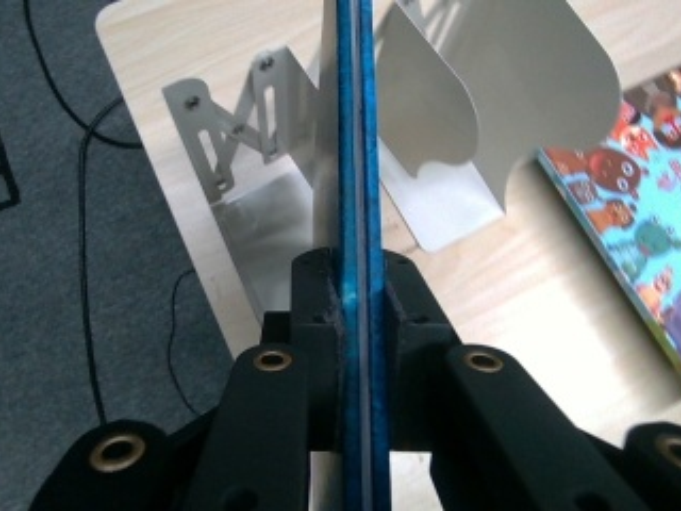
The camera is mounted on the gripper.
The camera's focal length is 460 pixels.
- more distant of the blue book near (358, 160) / the spot at (135, 252): The spot at (135, 252).
- 3D distance between the spot at (88, 43) and the blue book near (358, 160): 51.0 in.
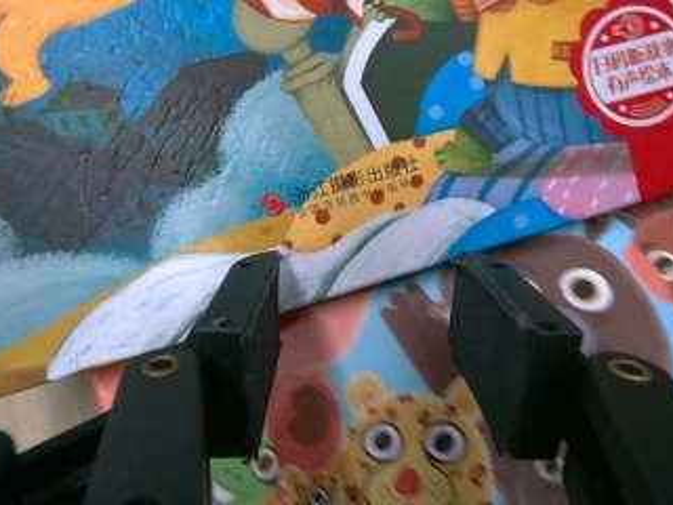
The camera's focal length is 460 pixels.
- more distant of the colourful book near (610, 293) / the spot at (36, 249): The colourful book near (610, 293).
- 3D distance between the spot at (223, 442) and the colourful book near (610, 293): 3.8 in.
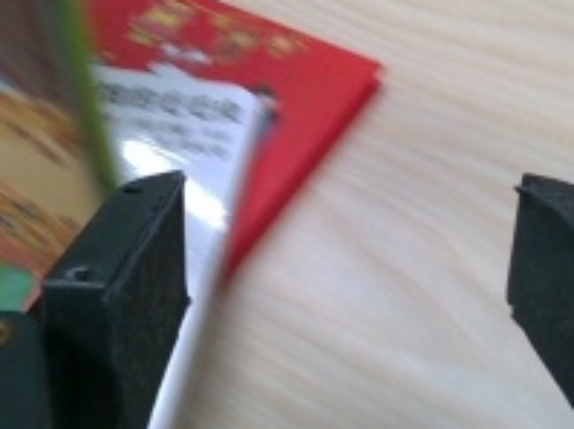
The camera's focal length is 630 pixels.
- more distant of the spot at (113, 369) / the white book near (168, 139): The white book near (168, 139).
- 3D distance between the white book near (168, 139) and the spot at (113, 369): 4.2 in.
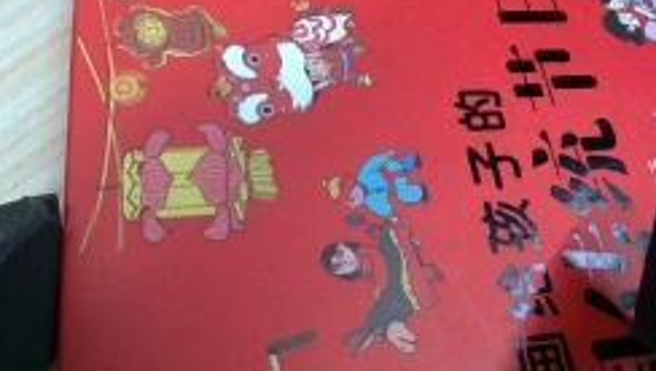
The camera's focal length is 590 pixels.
- 3D distance between the spot at (157, 315) and the red cover near (428, 57): 2.4 in.
